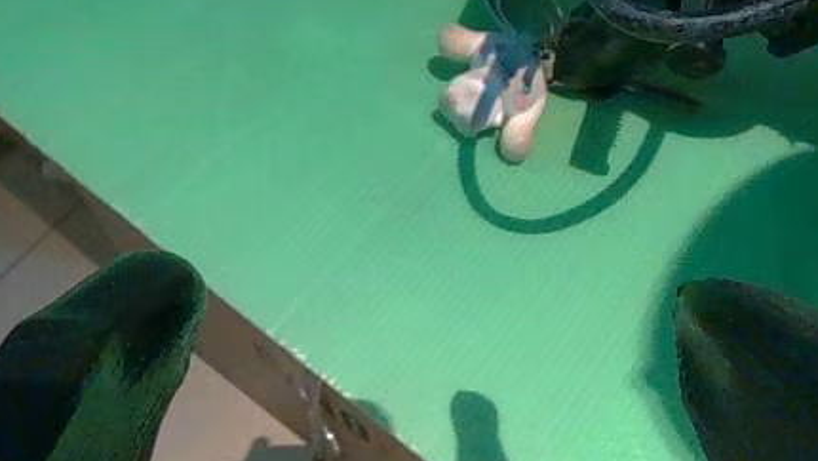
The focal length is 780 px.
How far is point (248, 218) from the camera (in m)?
0.26
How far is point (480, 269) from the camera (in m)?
0.24
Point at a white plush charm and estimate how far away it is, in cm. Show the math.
Pixel: (499, 92)
Edges: (447, 86), (544, 102)
Size in pixels = √((544 − 447)² + (102 − 86)²) = 98 px
Physical size ≈ 3.4 cm
Distance from the camera = focal length × physical size / size in pixels = 780 × 3.4 / 98 = 27.1 cm
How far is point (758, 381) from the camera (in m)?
0.08
